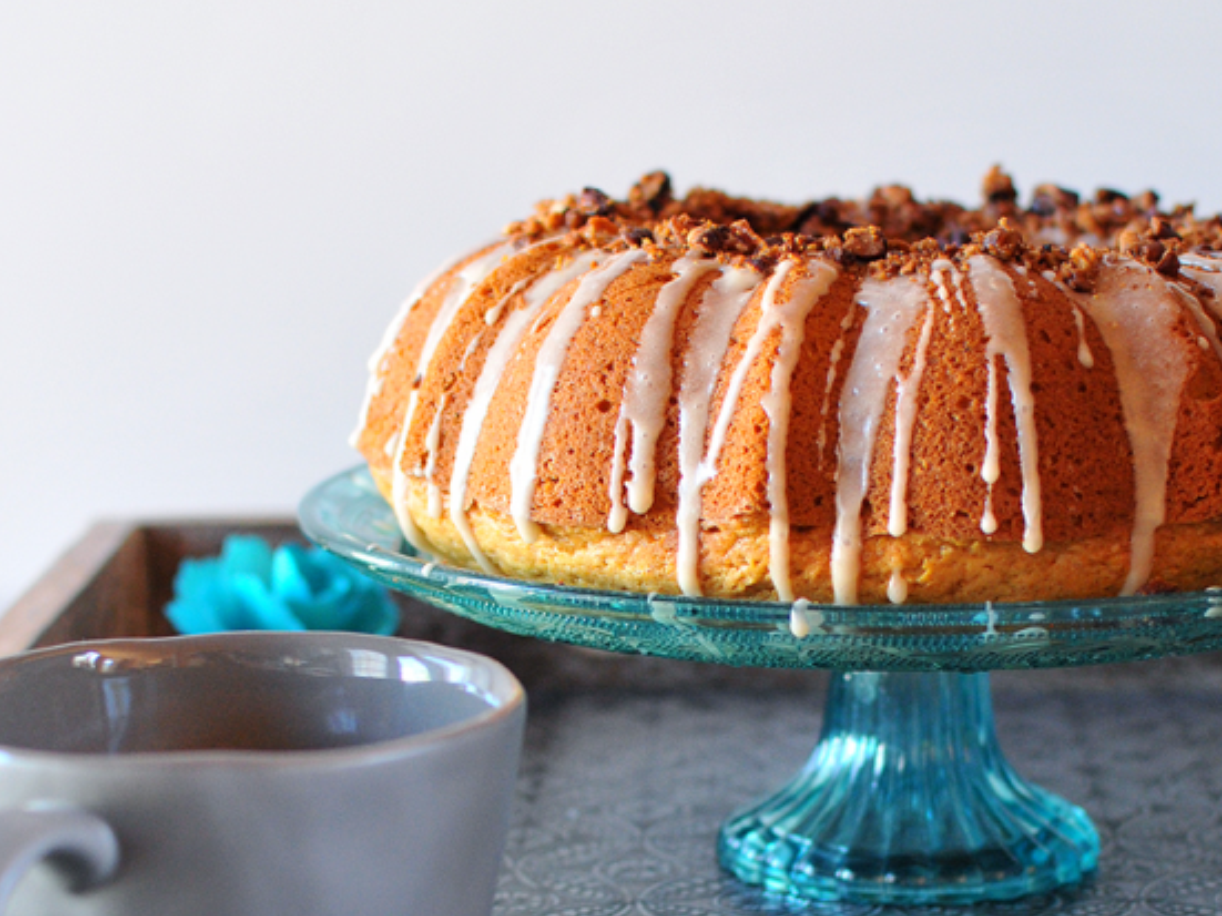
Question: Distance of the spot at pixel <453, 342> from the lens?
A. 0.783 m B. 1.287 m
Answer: A

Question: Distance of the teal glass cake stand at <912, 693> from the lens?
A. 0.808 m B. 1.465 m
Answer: A

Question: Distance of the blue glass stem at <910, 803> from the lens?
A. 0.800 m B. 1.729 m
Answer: A

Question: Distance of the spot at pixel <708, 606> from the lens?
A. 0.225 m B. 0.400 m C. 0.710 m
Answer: C

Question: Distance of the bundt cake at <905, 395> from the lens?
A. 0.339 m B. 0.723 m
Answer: B

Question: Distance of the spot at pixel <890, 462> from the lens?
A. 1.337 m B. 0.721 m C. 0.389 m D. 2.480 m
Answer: B

